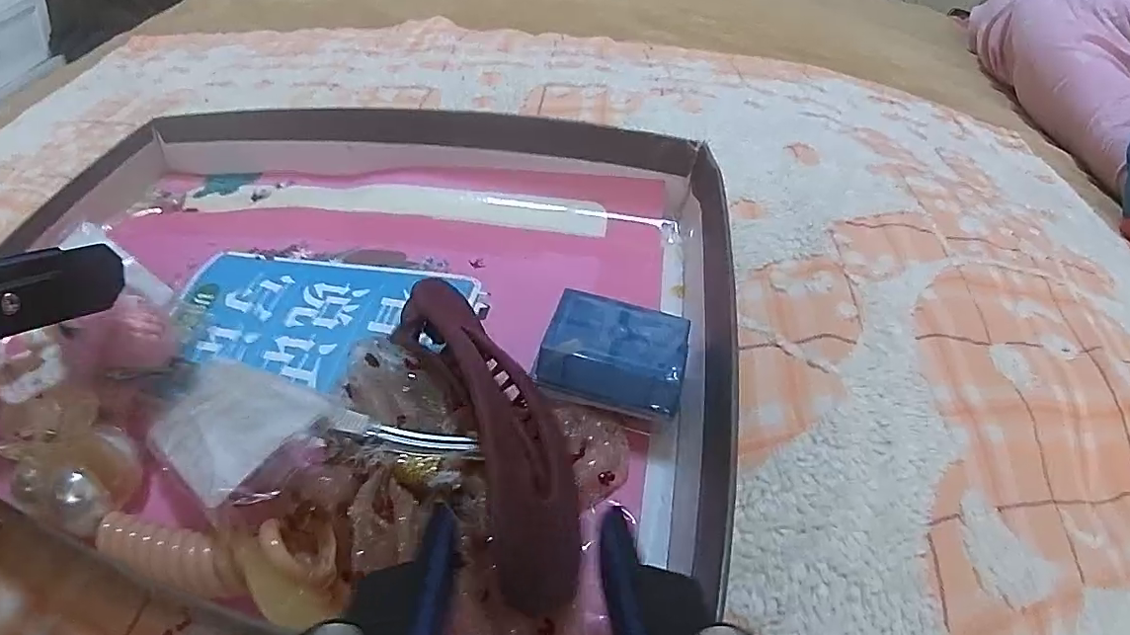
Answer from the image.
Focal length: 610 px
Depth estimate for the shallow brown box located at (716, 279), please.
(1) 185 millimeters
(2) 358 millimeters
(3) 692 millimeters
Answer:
1
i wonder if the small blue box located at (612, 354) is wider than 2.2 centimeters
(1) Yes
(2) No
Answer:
1
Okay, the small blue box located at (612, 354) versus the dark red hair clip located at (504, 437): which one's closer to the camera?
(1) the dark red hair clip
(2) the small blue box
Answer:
1
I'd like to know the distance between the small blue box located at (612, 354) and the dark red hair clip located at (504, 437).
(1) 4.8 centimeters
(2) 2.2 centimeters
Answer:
1
